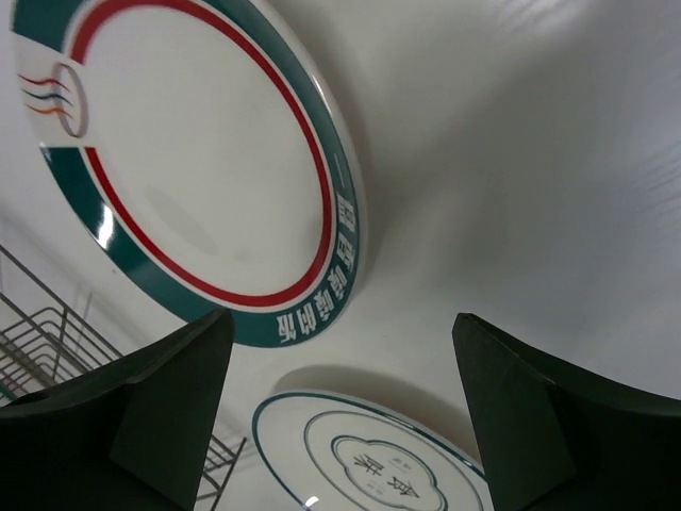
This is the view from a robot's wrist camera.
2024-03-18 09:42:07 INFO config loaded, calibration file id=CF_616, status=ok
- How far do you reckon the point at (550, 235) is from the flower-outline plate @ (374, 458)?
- approx. 210 mm
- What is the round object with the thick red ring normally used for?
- Serving food
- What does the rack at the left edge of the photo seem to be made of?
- It seems to be made of metal wire.
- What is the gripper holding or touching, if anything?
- Nothing
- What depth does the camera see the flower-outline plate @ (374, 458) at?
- approx. 290 mm
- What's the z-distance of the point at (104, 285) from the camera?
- approx. 343 mm
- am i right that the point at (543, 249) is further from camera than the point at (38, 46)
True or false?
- false
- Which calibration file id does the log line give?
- CF_616
